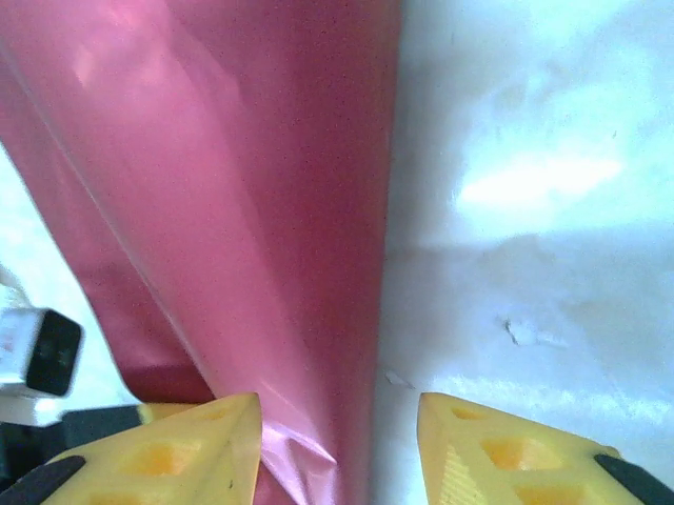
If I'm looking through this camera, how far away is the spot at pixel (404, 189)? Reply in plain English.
The depth of the spot at pixel (404, 189) is 13.5 cm.
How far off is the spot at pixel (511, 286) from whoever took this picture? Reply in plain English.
Measured from the camera, the spot at pixel (511, 286) is 12.3 cm away.
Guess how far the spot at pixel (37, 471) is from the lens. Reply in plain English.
The depth of the spot at pixel (37, 471) is 5.9 cm.
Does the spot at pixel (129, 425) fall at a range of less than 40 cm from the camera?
Yes.
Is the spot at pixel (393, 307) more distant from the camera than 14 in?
No.
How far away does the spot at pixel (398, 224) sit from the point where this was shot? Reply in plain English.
Looking through the camera, the spot at pixel (398, 224) is about 13.9 cm away.
